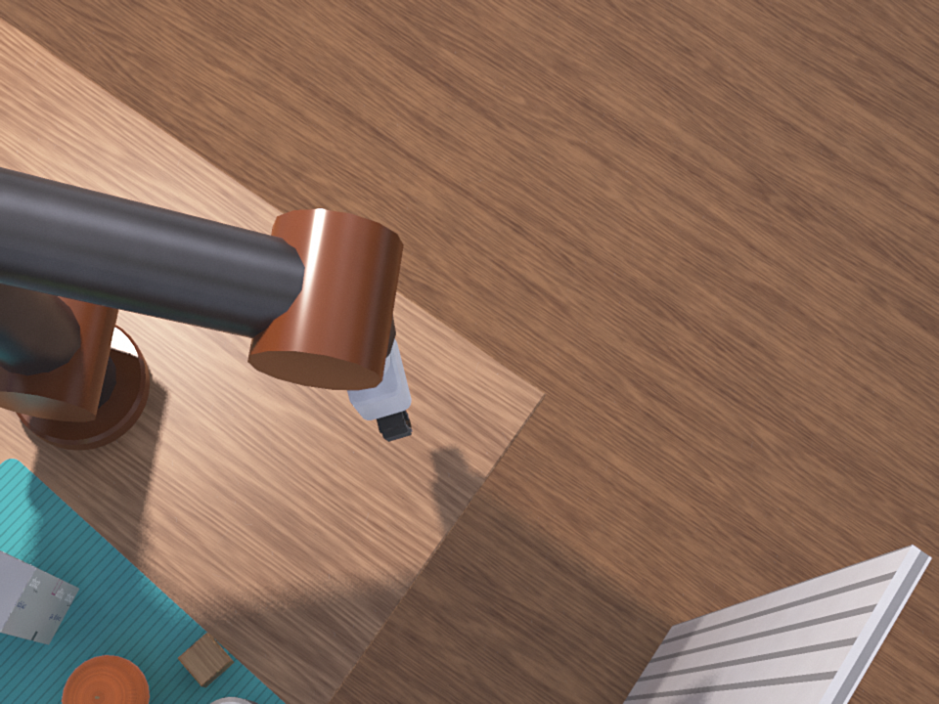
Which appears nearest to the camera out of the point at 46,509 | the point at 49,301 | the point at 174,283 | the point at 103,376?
the point at 174,283

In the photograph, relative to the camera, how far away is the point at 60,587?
125.1 cm

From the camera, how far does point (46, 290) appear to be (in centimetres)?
93.7

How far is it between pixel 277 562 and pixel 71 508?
0.215 meters

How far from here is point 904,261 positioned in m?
2.277

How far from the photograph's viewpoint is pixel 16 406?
1.238m

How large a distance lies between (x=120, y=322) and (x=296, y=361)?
471 millimetres

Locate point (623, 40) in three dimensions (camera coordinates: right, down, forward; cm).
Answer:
(27.4, -55.4, 235.4)

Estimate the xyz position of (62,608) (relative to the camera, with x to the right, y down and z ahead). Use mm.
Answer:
(-398, 251, 1292)

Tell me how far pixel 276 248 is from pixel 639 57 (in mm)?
1497

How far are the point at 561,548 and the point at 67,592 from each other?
0.977 meters

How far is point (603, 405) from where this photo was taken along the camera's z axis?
2.168 m

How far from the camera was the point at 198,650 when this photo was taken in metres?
1.280

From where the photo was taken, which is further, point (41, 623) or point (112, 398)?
point (112, 398)

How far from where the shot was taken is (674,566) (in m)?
2.104

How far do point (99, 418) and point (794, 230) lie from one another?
135.4 centimetres

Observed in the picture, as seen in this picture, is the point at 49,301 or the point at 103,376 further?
the point at 103,376

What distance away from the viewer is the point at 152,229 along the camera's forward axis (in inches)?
37.15

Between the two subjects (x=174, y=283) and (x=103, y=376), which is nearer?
(x=174, y=283)

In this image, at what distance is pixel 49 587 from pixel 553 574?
1.021 meters

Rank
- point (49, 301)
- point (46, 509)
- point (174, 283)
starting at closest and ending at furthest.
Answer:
point (174, 283)
point (49, 301)
point (46, 509)

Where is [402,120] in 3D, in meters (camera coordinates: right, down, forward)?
(-0.115, -0.399, 2.281)

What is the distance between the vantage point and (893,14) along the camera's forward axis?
7.904 feet
